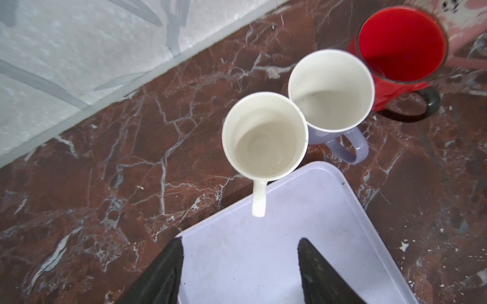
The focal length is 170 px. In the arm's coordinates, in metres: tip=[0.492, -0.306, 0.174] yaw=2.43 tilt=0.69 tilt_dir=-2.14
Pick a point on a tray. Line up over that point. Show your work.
Tray: at (241, 266)
Going straight down, the gripper lands at: (254, 214)
Gap right in the picture ≈ -0.019 m
Gap up in the picture ≈ -0.065 m
Picture right, in the arm's axes = (cos(yaw), sin(yaw)) = (cos(2.43), sin(2.43)) = (-0.757, 0.653)
Picture up, in the arm's axes = (-sin(yaw), cos(yaw)) = (-0.653, -0.757)
Move = gap right * picture right + gap up * picture up = -0.019 * (-0.757, 0.653) + (-0.065) * (-0.653, -0.757) = (0.057, 0.037) m
New position = tip + move = (0.492, -0.306) + (0.057, 0.037) = (0.549, -0.269) m
Distance to move = sqrt(0.057^2 + 0.037^2) = 0.068 m
Lined up before the move (within 0.02 m)? 0.068 >= 0.02, so no
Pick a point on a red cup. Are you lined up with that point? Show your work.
Red cup: at (401, 40)
Going straight down, the gripper lands at: (254, 214)
Gap right in the picture ≈ 0.181 m
Gap up in the picture ≈ 0.190 m
Picture right, in the arm's axes = (cos(yaw), sin(yaw)) = (cos(2.43), sin(2.43)) = (-0.757, 0.653)
Picture up, in the arm's axes = (-sin(yaw), cos(yaw)) = (-0.653, -0.757)
Move = gap right * picture right + gap up * picture up = 0.181 * (-0.757, 0.653) + 0.190 * (-0.653, -0.757) = (-0.261, -0.026) m
New position = tip + move = (0.492, -0.306) + (-0.261, -0.026) = (0.231, -0.332) m
Distance to move = sqrt((-0.261)^2 + (-0.026)^2) = 0.262 m
Lined up (within 0.02 m)? 0.262 >= 0.02, so no
